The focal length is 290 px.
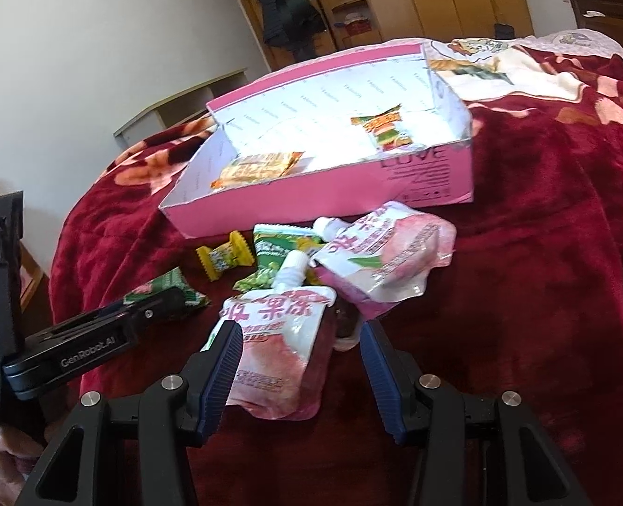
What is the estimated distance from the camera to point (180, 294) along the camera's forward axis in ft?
0.64

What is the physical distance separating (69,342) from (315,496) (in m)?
0.14

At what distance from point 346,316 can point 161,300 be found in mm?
124

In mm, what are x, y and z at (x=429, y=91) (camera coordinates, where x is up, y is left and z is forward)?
(178, -131, 262)

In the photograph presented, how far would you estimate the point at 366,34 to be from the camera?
89.75 inches

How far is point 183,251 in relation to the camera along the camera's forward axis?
27.7 centimetres

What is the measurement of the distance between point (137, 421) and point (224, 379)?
0.114ft

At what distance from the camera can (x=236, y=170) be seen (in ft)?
0.96

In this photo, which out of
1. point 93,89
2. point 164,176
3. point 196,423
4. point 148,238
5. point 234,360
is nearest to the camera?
point 196,423

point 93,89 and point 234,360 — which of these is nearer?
point 234,360

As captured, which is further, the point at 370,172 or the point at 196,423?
the point at 370,172

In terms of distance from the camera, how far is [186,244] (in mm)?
279

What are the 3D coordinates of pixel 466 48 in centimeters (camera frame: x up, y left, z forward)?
(65.1, -50.2, 64.4)

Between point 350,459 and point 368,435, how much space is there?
0.01 metres

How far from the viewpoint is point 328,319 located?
146 mm

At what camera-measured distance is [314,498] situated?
97mm

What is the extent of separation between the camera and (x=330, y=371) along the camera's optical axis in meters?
0.15
